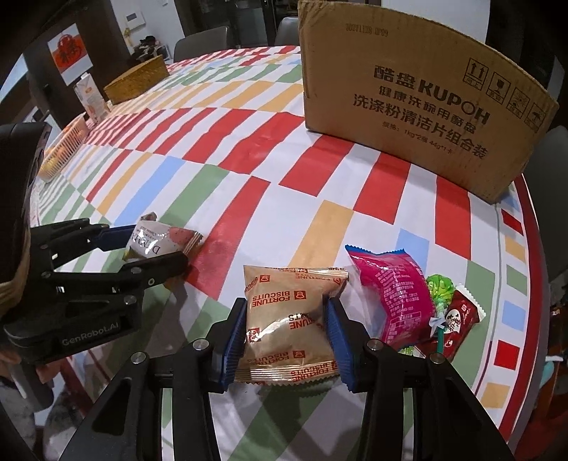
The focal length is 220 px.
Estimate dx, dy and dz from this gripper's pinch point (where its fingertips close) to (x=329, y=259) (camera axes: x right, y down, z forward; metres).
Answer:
(0.029, -0.026, 0.024)

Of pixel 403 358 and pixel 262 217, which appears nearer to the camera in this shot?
pixel 403 358

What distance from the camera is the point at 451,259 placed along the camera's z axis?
0.141m

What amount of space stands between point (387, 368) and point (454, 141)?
0.190 m

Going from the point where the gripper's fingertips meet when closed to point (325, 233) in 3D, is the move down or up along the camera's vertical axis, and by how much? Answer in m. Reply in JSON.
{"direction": "up", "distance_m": 0.045}

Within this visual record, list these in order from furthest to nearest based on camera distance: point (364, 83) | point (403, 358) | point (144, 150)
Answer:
point (144, 150)
point (364, 83)
point (403, 358)

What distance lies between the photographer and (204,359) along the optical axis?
70 mm

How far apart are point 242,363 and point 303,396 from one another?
0.168 ft

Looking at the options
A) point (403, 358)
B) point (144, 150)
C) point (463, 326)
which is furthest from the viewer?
point (144, 150)

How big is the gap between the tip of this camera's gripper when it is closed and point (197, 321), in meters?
0.069

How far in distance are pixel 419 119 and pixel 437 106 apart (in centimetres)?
2.3

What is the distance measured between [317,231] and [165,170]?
195mm

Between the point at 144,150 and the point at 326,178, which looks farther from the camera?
the point at 144,150

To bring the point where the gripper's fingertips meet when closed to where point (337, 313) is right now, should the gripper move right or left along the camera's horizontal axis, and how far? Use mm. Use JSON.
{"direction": "right", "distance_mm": 23}

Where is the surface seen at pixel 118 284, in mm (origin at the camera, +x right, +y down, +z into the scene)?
(-91, 21, 90)

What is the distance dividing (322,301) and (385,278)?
0.038m

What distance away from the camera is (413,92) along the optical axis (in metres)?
0.121

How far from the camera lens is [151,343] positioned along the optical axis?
0.134 metres

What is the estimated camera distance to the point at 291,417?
107 millimetres

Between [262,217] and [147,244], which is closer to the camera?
[147,244]

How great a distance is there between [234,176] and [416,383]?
0.208 m

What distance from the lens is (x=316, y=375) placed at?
0.095 m

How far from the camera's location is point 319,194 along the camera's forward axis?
17.9cm

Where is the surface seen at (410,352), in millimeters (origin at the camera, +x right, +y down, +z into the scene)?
(78, 68, 110)

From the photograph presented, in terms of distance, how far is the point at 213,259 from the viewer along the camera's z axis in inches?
6.37

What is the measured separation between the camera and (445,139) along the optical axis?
140 millimetres

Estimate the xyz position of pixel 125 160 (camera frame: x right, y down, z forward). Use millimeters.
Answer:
(-253, -132, 254)
